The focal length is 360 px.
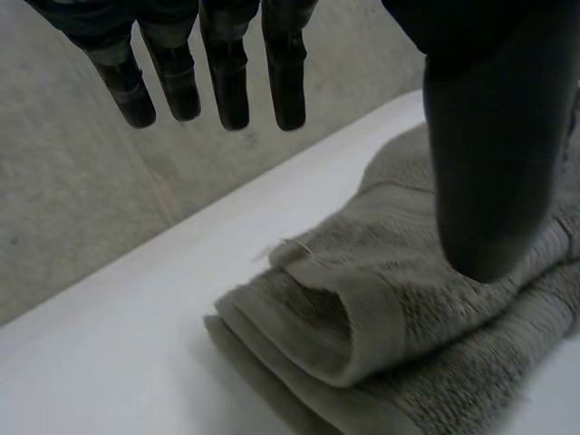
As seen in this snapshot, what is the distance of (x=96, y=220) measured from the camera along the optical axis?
57.1 centimetres

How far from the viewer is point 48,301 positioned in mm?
528

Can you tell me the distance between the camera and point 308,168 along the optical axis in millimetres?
618

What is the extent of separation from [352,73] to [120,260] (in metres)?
0.631

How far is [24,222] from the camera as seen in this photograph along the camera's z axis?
520 mm

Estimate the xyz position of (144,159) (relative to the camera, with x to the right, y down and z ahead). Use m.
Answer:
(-0.248, -0.103, 0.600)

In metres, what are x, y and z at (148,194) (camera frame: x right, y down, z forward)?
(-0.245, -0.045, 0.609)

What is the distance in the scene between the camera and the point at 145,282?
0.433m

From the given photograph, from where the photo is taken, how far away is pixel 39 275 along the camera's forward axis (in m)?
0.536

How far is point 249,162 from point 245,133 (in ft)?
0.186

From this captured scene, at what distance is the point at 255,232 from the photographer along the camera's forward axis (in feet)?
1.430

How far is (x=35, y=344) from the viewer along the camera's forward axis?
39.1 cm

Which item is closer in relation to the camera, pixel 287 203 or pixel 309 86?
pixel 287 203

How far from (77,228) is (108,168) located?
0.352 ft

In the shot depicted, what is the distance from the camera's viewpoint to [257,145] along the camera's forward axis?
2.331 ft

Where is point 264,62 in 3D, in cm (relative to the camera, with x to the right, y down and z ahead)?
(-5.3, -31.2, 69.8)

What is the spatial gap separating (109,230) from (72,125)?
0.562ft

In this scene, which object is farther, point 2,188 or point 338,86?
point 338,86

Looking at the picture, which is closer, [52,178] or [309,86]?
[52,178]

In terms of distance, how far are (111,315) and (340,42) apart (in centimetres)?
71.8

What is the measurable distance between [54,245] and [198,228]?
22.2cm
